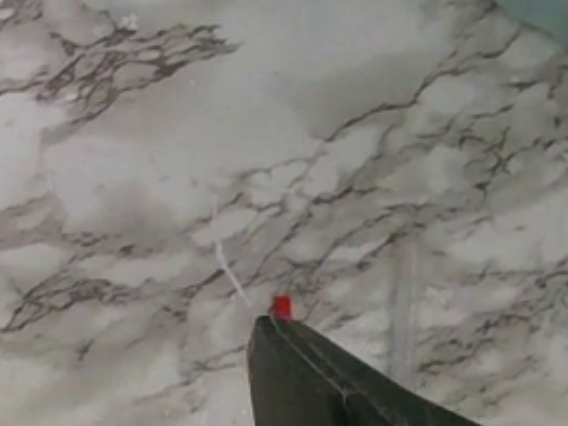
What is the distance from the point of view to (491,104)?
0.36m

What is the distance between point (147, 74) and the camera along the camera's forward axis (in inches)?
12.22

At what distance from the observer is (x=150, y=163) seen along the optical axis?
1.022ft

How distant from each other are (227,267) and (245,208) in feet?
0.07

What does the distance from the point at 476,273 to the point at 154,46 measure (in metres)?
0.14

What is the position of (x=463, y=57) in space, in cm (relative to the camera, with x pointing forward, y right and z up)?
(36.0, 6.1, 5.6)

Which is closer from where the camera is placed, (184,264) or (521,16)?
(184,264)

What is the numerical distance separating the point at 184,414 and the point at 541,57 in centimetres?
18.5

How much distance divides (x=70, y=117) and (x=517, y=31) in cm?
17.0

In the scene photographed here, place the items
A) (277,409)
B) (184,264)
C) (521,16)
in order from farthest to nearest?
(521,16)
(184,264)
(277,409)

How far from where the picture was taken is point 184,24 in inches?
12.42

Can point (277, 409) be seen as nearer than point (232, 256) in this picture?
Yes

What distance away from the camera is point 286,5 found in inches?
13.02

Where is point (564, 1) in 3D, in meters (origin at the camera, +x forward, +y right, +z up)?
(0.328, 0.086, 0.068)

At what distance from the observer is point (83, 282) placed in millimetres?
303

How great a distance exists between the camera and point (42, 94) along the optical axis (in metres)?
0.30

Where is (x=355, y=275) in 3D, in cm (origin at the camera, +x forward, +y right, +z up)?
(34.4, 2.3, -2.2)

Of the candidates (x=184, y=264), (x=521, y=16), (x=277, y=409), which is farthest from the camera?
(x=521, y=16)

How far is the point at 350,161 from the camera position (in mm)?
342

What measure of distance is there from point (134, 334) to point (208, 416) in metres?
0.04

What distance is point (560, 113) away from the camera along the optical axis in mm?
378

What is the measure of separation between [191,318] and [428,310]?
90 mm
